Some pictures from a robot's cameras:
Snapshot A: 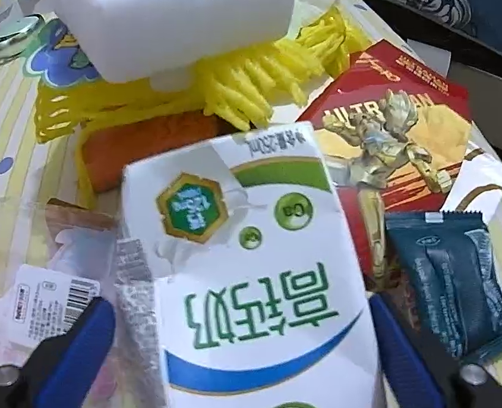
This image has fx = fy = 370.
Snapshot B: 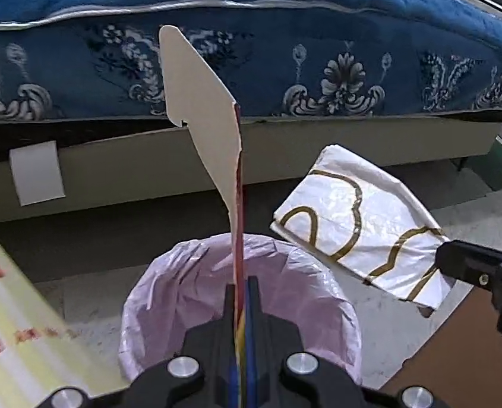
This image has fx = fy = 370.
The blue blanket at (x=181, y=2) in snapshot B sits 415 millimeters from the camera.
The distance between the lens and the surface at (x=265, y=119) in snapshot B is 629 millimeters.
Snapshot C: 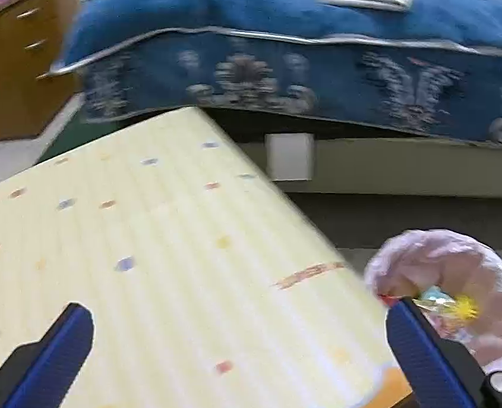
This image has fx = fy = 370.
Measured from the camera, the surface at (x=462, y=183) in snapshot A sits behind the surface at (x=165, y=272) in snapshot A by 58 millimeters.
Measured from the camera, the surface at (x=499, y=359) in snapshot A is 130 millimeters away.
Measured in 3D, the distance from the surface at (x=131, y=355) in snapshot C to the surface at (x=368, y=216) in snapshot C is 775 millimeters.
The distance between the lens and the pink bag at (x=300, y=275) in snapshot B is 456 millimeters.
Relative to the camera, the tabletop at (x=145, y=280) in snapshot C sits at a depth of 323 millimeters.
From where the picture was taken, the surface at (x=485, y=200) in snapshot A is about 167 millimeters away.
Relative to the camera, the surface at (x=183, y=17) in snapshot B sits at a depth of 434 millimeters.
